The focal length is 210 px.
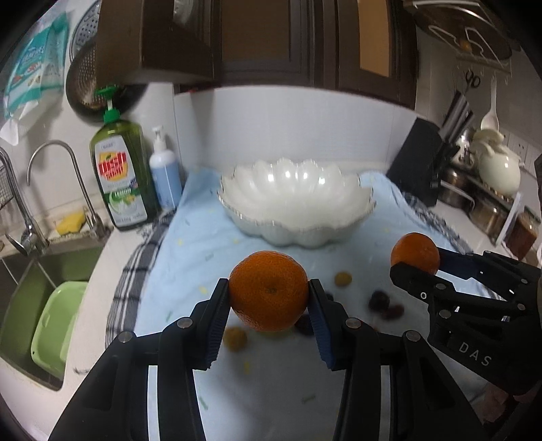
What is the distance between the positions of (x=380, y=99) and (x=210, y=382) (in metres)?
0.769

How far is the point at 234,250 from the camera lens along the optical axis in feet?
1.034

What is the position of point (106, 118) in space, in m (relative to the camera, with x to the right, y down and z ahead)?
(-0.296, -0.205, 0.253)

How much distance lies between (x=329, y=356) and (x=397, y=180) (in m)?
0.594

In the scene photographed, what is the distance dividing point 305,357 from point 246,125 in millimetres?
441

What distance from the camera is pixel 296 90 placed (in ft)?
1.275

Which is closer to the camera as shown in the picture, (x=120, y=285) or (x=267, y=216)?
(x=120, y=285)

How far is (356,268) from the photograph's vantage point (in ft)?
0.931

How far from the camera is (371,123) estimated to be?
472 millimetres

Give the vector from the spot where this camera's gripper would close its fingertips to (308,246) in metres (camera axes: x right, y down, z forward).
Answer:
(0.059, -0.011, 0.173)

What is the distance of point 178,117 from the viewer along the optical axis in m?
0.367

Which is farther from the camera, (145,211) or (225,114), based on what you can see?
(225,114)

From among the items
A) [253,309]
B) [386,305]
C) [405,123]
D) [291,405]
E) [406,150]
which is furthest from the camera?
[405,123]

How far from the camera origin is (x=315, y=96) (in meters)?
0.405

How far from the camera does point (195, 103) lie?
1.180ft

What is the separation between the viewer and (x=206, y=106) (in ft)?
1.214

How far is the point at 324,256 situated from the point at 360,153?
382mm

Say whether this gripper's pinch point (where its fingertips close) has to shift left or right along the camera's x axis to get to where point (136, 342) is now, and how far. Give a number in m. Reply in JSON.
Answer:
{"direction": "left", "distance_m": 0.053}

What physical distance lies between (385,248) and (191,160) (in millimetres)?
438

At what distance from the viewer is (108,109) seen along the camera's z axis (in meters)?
0.250

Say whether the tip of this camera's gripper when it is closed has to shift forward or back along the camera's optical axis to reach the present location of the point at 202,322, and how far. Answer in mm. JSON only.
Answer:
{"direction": "back", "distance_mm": 56}

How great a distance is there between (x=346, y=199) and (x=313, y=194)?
0.259ft

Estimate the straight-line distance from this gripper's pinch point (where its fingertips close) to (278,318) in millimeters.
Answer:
37

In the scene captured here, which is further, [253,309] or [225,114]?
[225,114]

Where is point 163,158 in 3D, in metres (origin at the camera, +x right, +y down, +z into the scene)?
(-0.206, -0.142, 0.353)

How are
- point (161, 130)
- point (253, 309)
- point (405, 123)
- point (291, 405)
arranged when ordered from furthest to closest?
point (405, 123), point (161, 130), point (291, 405), point (253, 309)

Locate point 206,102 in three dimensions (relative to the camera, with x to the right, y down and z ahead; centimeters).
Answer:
(-13.1, -26.9, 36.5)
